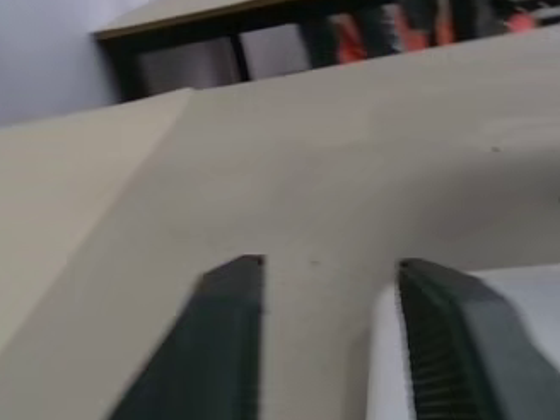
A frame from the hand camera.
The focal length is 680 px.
<question>What depth does the camera see the spot at [236, 373] at (mm)? Answer in JSON.</question>
<answer>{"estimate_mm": 66}</answer>
<question>camera to the spot at [439, 338] distance pls
Give it in mm. Answer in JSON.</question>
<answer>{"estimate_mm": 77}</answer>
<question>Which lies at a shorter distance from the camera: the spot at [127, 414] or the spot at [405, 335]? Answer in JSON.</question>
<answer>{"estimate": "spot at [127, 414]"}</answer>
